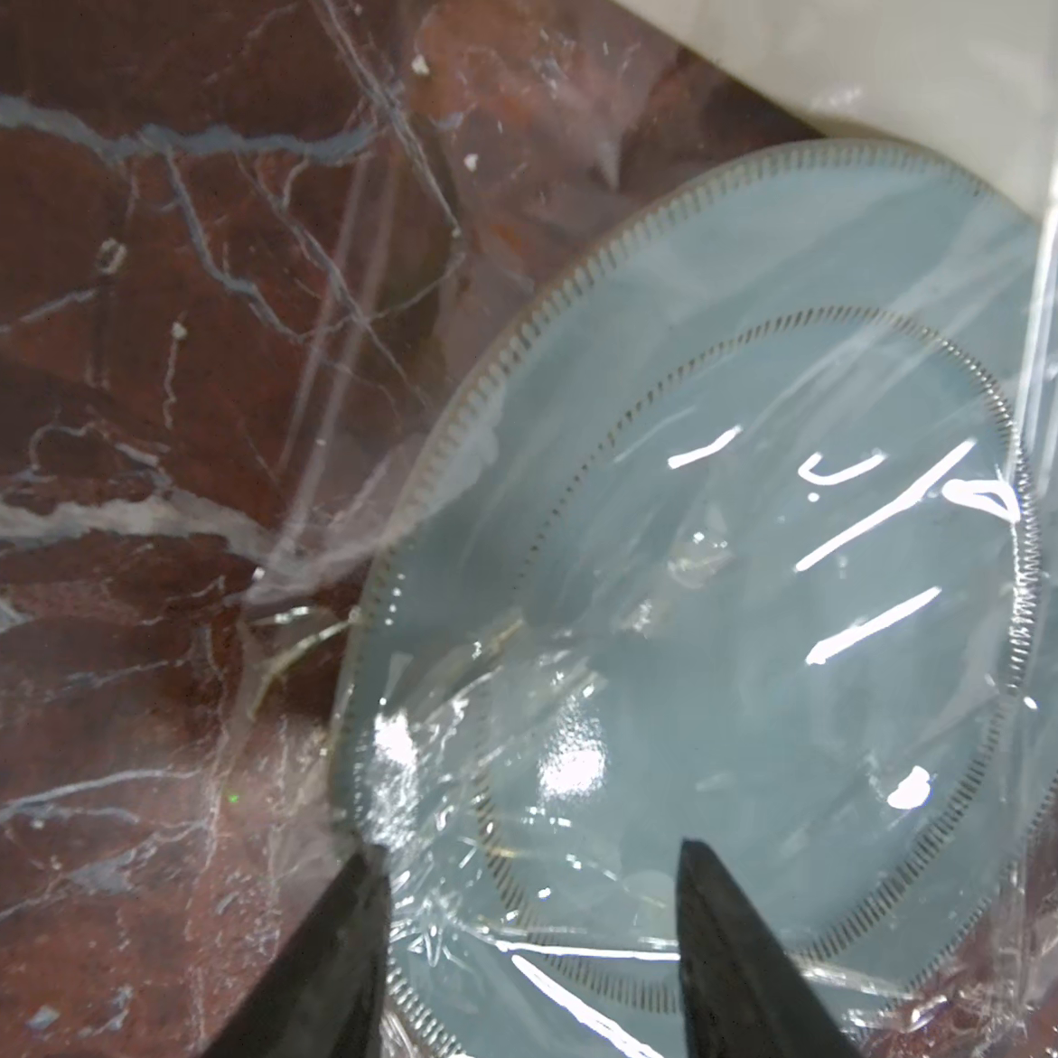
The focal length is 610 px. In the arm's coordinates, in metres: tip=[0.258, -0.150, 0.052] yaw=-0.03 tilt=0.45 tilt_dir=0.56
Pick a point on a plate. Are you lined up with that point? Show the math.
Plate: pixel (731, 612)
Going straight down, the gripper lands at: (479, 772)
Offset right in the picture ≈ 0.058 m
Offset up in the picture ≈ 0.023 m
Picture right, in the arm's axes = (cos(yaw), sin(yaw)) = (cos(-0.03), sin(-0.03)) = (1.000, -0.030)
Picture up, in the arm's axes = (-sin(yaw), cos(yaw)) = (0.030, 1.000)
Move = offset right · picture right + offset up · picture up = 0.058 · (1.000, -0.030) + 0.023 · (0.030, 1.000) = (0.059, 0.021) m
Goal = tip + move = (0.258, -0.150) + (0.059, 0.021) = (0.317, -0.129) m
Length of the move = √(0.059² + 0.021²) = 0.063 m
Lined up (within 0.02 m)? 0.063 ≥ 0.02, so no
